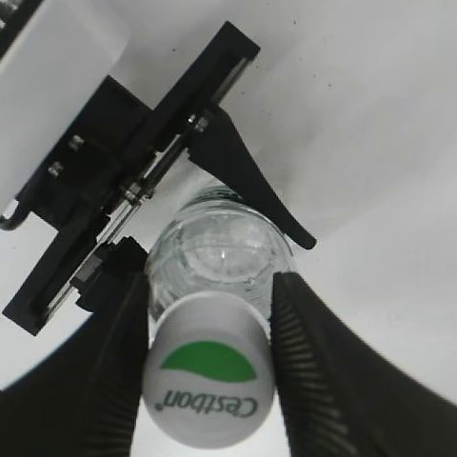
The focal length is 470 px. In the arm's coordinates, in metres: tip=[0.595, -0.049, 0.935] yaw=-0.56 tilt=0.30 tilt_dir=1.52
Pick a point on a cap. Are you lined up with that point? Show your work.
Cap: pixel (207, 386)
Spot straight below the gripper: (212, 309)
Gap right in the picture ≈ 0.001 m
Gap up in the picture ≈ -0.013 m
Picture right, in the arm's axes = (cos(yaw), sin(yaw)) = (cos(-0.56), sin(-0.56)) = (0.847, -0.531)
Picture up, in the arm's axes = (-sin(yaw), cos(yaw)) = (0.531, 0.847)
Move = gap right × picture right + gap up × picture up = 0.001 × (0.847, -0.531) + (-0.013) × (0.531, 0.847) = (-0.006, -0.012) m
Goal = tip + move = (0.595, -0.049) + (-0.006, -0.012) = (0.589, -0.061) m
Distance to move = √((-0.006)² + (-0.012)²) = 0.013 m
Lined up (within 0.02 m)? 0.013 < 0.02, so yes
